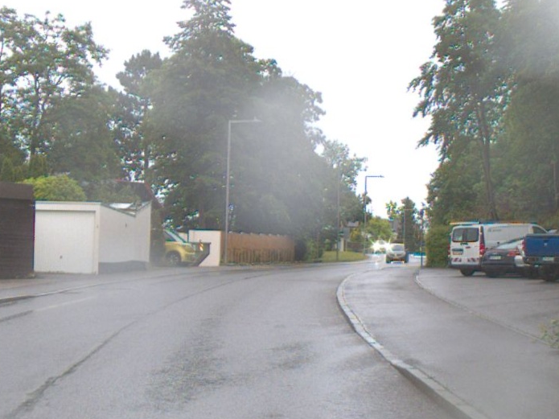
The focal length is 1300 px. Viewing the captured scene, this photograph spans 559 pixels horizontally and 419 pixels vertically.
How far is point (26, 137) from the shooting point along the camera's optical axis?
73.9 meters

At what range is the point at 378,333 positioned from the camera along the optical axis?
20.2 metres

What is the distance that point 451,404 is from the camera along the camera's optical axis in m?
11.7

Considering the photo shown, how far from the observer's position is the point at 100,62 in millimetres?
76079

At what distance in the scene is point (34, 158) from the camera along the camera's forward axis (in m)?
64.5

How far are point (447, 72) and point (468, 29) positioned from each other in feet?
9.15

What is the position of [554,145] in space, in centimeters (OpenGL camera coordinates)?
(1295, 288, -6272)

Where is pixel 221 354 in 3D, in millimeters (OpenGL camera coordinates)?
(-735, -1754, -16461)

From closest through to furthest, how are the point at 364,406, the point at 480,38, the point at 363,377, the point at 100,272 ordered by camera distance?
1. the point at 364,406
2. the point at 363,377
3. the point at 100,272
4. the point at 480,38

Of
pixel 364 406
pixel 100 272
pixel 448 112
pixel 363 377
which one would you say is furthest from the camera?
pixel 448 112

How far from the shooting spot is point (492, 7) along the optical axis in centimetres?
7407

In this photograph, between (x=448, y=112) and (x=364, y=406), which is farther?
(x=448, y=112)

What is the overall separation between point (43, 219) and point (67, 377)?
117 feet

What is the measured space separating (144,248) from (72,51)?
22.9m

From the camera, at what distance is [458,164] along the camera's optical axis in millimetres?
73297

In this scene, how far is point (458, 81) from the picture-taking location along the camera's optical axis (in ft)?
238

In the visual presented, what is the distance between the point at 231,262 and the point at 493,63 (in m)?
18.3

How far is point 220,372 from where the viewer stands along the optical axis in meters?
14.4

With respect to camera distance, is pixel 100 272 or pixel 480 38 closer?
pixel 100 272

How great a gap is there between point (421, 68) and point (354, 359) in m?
55.0

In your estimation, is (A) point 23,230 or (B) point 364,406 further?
(A) point 23,230

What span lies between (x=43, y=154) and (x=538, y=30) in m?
24.7

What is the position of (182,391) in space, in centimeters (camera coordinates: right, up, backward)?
(-96, -170, -1269)
